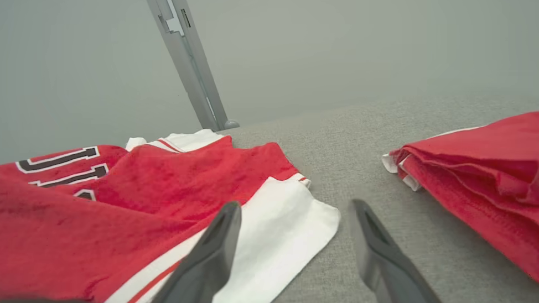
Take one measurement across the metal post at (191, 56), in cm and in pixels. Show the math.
Real size ≈ 7.4 cm
Edges: (174, 64), (204, 51)
Size in pixels = √((204 − 174)² + (64 − 51)²) = 33 px
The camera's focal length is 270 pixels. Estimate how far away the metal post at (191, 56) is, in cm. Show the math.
Distance from the camera = focal length × real size / size in pixels = 270 × 7.4 / 33 = 60.5 cm
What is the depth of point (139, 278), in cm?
16.3
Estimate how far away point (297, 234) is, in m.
0.19
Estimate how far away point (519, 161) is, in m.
0.12
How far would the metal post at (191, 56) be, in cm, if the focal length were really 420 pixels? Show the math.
Distance from the camera = focal length × real size / size in pixels = 420 × 7.4 / 33 = 94.2 cm
